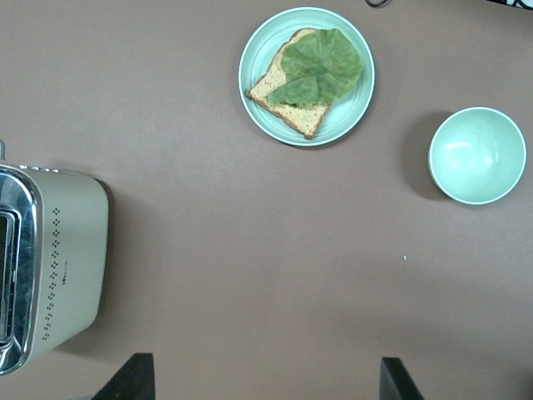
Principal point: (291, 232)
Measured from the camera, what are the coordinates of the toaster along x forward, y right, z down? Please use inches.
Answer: 17.3, -11.5, -0.7
